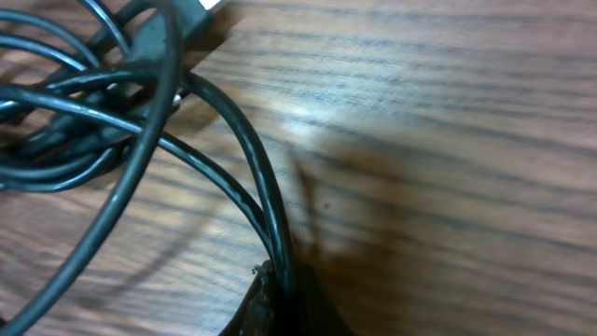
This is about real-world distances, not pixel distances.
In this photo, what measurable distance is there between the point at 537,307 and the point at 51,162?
0.156 meters

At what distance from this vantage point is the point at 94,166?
3.80 inches

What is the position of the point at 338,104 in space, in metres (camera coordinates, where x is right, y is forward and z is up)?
(0.013, 0.095, 0.020)

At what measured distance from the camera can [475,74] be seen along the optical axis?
3.50 inches

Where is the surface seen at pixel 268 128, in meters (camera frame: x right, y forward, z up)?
(-0.009, 0.099, 0.012)

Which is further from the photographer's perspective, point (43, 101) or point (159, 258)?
point (159, 258)

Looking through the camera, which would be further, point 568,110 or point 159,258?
point 159,258

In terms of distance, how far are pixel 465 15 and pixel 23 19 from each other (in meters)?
0.146

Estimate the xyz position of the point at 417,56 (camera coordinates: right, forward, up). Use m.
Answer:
(0.037, 0.091, 0.033)

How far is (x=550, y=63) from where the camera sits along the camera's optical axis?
0.086 meters

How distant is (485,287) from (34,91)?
0.139 meters

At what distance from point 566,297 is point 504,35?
0.077 m

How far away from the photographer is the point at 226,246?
0.102 metres

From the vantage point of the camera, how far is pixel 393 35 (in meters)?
0.092

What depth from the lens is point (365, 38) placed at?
9.4 cm

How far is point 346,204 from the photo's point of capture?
9.5cm

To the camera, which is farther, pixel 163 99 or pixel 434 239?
pixel 434 239

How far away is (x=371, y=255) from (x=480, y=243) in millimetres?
32

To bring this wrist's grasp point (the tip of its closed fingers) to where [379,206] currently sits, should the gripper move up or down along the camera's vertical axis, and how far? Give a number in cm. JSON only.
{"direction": "up", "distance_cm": 2.2}

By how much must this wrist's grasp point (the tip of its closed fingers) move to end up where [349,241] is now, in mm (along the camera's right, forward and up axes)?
(17, 1, 11)

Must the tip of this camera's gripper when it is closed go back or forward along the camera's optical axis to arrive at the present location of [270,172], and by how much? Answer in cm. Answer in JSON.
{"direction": "back", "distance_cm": 1.7}

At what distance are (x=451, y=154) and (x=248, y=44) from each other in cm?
7.3

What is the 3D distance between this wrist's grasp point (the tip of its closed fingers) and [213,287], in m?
0.030

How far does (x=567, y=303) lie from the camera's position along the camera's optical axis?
8.6 centimetres

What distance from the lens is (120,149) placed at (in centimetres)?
10.0
